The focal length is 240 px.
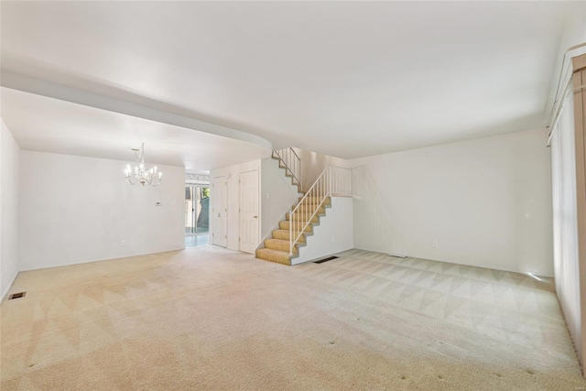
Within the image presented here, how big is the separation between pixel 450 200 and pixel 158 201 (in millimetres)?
7273

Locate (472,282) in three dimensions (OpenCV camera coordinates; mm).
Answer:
(2940, 1429, 3914)

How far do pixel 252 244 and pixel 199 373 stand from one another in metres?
4.38

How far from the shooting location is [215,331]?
8.07ft

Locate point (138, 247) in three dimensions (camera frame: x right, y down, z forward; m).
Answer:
(-4.02, 1.36, 6.20)

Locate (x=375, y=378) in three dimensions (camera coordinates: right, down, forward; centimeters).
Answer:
(62, 138, 179)

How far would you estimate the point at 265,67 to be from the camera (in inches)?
88.2

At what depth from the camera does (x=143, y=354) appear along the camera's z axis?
2086mm

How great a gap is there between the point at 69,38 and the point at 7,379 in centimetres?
261

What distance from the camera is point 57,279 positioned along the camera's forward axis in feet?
13.8

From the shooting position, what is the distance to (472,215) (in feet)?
16.1

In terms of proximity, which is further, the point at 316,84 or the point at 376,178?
the point at 376,178

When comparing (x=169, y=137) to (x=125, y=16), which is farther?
(x=169, y=137)

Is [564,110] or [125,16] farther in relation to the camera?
[564,110]

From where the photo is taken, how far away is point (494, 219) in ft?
15.3

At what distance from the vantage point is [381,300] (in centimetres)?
321

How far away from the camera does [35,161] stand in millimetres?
4910

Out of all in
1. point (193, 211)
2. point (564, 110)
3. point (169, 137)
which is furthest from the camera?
point (193, 211)

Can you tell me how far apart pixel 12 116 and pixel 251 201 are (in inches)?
168

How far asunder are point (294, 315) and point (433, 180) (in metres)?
4.48

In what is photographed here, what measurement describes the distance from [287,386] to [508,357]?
1897 millimetres

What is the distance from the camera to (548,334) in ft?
7.73

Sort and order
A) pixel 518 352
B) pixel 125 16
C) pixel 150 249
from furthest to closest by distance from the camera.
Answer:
pixel 150 249
pixel 518 352
pixel 125 16
